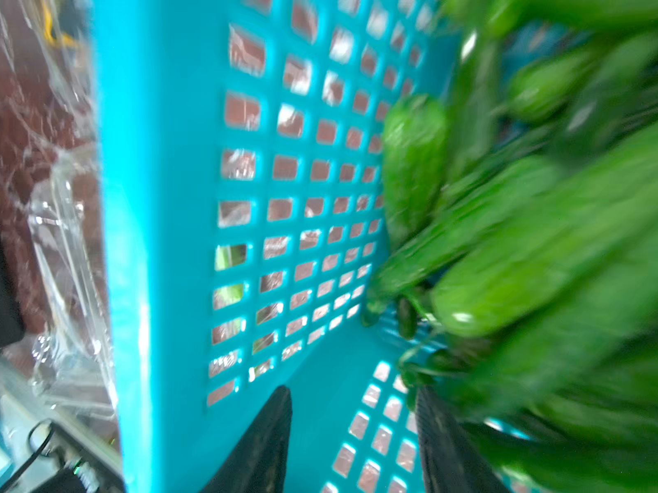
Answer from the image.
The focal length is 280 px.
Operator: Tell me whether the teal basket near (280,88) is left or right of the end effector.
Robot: Should be left.
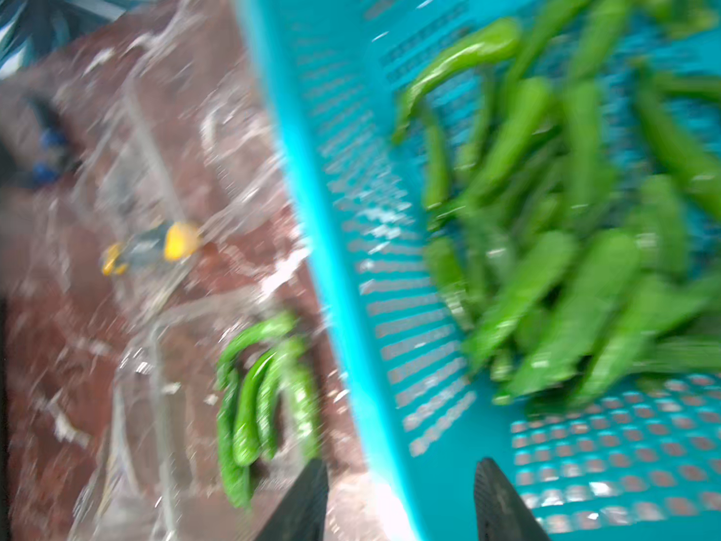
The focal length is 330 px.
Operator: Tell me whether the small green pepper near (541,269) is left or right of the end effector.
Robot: Should be right.
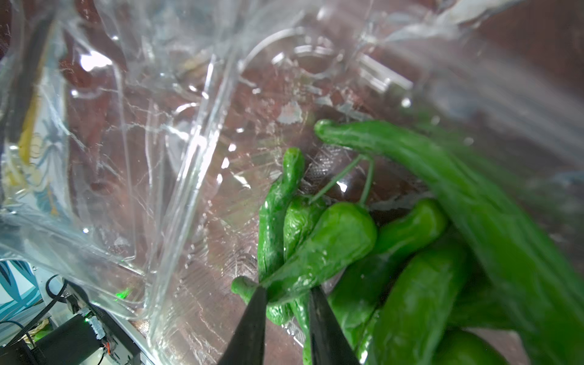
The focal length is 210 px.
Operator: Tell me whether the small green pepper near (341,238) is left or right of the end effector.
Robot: Should be right.
